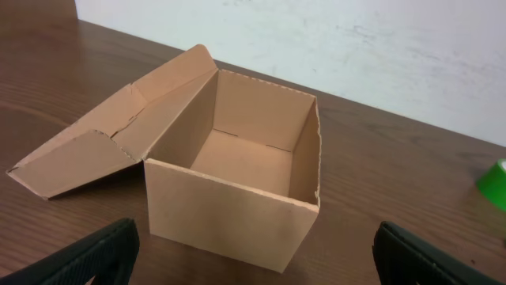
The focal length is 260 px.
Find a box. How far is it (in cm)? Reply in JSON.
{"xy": [218, 127], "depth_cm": 39.1}
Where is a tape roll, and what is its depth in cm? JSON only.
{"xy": [491, 184], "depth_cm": 41.7}
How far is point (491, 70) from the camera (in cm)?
51.2
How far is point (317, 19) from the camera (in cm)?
52.4
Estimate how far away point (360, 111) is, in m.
0.58
